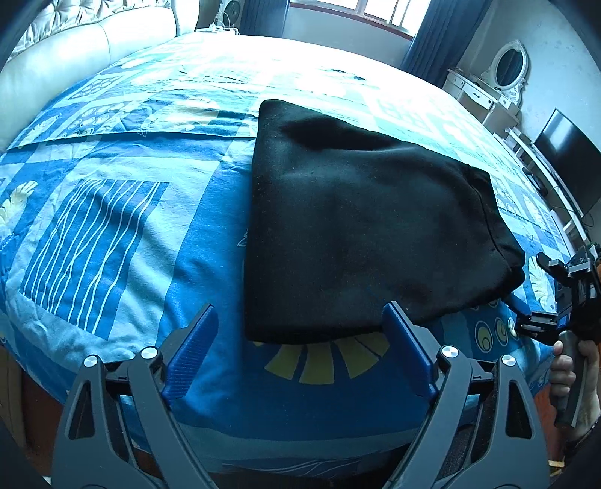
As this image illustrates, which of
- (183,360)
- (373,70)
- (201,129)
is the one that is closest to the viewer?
(183,360)

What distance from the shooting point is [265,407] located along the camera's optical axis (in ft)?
0.374

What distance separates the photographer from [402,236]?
0.153 metres

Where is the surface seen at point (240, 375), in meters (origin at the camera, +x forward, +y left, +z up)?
(0.122, 0.037, -0.081)

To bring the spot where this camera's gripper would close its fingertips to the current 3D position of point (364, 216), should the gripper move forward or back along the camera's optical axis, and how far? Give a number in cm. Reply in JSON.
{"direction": "forward", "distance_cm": 2.5}

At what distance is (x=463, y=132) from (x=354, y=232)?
75.6cm

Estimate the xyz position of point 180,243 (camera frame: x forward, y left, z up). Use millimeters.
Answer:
(163, 93, 0)

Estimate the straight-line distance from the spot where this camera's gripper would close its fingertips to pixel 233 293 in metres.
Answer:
0.049

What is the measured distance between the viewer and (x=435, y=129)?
0.471 m

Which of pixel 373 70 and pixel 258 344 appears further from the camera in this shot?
pixel 373 70

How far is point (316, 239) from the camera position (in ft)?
0.442

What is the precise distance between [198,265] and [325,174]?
11.6 cm

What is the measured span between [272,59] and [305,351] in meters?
0.789

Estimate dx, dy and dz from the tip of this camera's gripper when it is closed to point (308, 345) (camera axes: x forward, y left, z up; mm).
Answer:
(10, -6, -31)

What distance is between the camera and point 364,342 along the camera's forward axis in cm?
14.9

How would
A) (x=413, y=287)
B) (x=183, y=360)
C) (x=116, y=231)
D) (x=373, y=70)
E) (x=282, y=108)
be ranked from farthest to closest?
(x=373, y=70) → (x=282, y=108) → (x=116, y=231) → (x=413, y=287) → (x=183, y=360)

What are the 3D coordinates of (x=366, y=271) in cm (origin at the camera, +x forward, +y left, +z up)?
(13.3, -3.9, -1.7)

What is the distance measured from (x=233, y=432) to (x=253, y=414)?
2.0 centimetres

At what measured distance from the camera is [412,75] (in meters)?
2.100

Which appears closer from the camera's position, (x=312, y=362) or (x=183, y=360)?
(x=183, y=360)

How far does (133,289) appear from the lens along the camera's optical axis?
136 mm

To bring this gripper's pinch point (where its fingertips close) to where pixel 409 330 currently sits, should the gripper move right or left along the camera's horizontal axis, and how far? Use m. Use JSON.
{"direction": "right", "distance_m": 0.047}

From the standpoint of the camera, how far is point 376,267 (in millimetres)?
136

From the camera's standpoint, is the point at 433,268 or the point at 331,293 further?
the point at 433,268

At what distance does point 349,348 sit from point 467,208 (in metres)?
0.187

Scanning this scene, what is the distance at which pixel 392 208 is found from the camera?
0.545ft

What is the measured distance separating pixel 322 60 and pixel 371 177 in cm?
80.2
